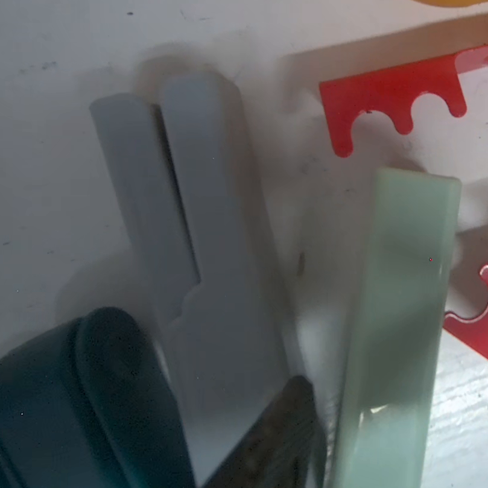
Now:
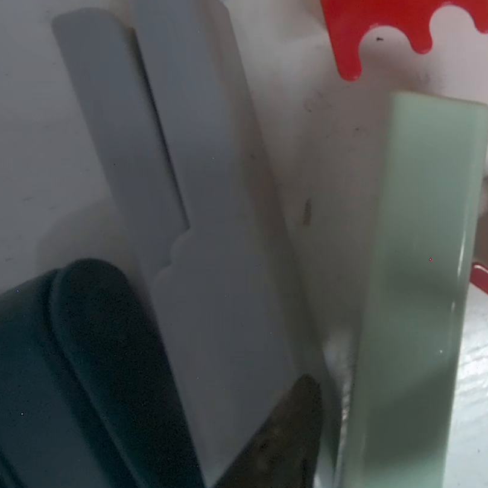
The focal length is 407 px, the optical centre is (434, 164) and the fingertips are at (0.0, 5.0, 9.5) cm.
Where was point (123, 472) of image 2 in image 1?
out of view
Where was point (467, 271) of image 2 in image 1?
[440, 319]
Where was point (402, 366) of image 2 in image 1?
[382, 403]
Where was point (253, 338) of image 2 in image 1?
[252, 379]
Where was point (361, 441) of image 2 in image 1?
[345, 472]
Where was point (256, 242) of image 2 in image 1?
[257, 295]
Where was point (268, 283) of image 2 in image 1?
[267, 331]
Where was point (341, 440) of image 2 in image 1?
[326, 475]
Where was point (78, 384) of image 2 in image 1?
[96, 421]
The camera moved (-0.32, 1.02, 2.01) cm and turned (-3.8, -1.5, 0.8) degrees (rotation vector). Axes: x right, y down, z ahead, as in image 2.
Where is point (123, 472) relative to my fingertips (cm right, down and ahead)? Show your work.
Same point in image 1: out of view, so can't triangulate
Estimated depth ≈ 9.9 cm
Right of the camera ≈ -7.6 cm
Down from the camera ≈ 7.0 cm
Offset = (right, down, depth) - fingertips = (-7.6, 7.0, 9.9) - (0.0, 5.0, 9.5) = (-7.6, 2.0, 0.4) cm
Would the fingertips close on that exact spot? no
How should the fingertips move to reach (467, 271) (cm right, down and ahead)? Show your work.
Same point in image 1: (440, 319)
Lens distortion: small, but non-square pixels can throw off triangulation
Estimated depth ≈ 10.6 cm
Right of the camera ≈ 0.8 cm
Down from the camera ≈ 2.6 cm
Offset = (right, down, depth) - fingertips = (0.8, 2.6, 10.6) - (0.0, 5.0, 9.5) = (0.8, -2.4, 1.1) cm
Would the fingertips close on that exact spot? no
